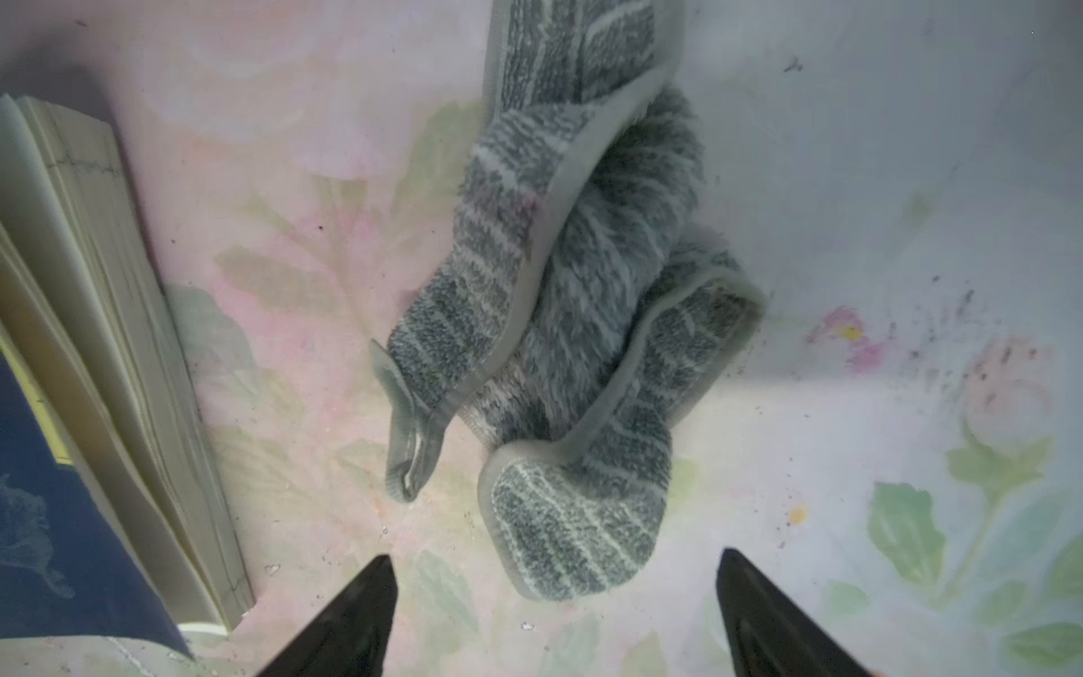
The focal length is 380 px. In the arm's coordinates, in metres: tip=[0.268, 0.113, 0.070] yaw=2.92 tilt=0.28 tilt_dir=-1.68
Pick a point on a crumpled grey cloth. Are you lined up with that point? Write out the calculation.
Crumpled grey cloth: pixel (585, 352)
Where the gripper would land: (546, 496)
Gap right in the image ≈ 0.010 m
Gap up in the image ≈ 0.047 m
Image right, in the arm's axes = (cos(yaw), sin(yaw)) = (cos(2.92), sin(2.92)) = (-0.976, 0.220)
Image up, in the arm's axes = (-sin(yaw), cos(yaw)) = (-0.220, -0.976)
Move = gap right · image right + gap up · image up = 0.010 · (-0.976, 0.220) + 0.047 · (-0.220, -0.976) = (-0.020, -0.044) m
Goal = tip + move = (0.268, 0.113) + (-0.020, -0.044) = (0.248, 0.069) m
Length of the move = √((-0.020)² + (-0.044)²) = 0.048 m
Lined up (within 0.02 m)? 0.048 ≥ 0.02, so no
